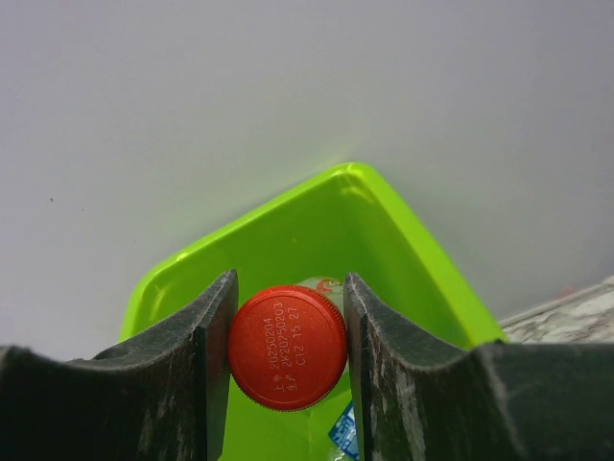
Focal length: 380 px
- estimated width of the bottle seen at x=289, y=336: 3.6 cm
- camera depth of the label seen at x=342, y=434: 51.7 cm
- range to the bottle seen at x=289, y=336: 11.5 cm
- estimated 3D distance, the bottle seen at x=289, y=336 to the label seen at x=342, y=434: 47.5 cm
